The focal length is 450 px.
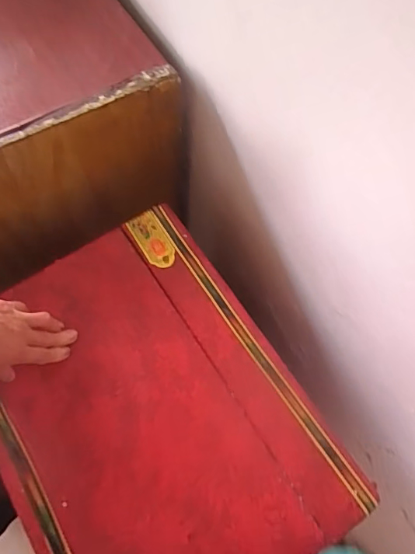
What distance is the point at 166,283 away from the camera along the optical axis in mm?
632

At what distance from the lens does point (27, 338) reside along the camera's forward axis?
1.753 ft

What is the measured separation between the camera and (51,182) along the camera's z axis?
63.5 cm

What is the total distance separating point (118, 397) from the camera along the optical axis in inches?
22.84

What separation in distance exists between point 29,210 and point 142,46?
300 millimetres

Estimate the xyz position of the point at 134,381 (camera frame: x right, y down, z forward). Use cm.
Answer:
(-9.3, 12.7, 58.6)

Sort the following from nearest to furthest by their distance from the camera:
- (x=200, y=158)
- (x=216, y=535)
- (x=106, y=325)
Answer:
(x=216, y=535)
(x=106, y=325)
(x=200, y=158)

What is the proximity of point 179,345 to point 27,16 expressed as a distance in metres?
0.539

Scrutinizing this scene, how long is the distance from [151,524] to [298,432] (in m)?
0.190

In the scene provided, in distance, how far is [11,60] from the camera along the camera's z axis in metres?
0.615

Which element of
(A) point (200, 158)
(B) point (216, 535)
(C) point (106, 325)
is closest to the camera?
(B) point (216, 535)

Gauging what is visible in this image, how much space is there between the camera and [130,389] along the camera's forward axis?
583mm

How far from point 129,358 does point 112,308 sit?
0.231ft

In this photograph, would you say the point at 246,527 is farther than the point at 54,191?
No

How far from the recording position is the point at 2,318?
50.9 cm

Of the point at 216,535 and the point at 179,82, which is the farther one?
the point at 179,82

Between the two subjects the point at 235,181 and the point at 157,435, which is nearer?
the point at 157,435

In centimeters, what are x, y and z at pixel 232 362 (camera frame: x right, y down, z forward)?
(3.1, 10.5, 60.1)

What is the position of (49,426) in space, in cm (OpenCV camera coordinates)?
(-19.0, 17.4, 56.3)

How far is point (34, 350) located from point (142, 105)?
348 mm

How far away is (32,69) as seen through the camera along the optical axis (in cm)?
61.3

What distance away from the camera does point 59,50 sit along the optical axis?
24.19 inches

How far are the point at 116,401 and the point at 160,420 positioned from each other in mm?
59
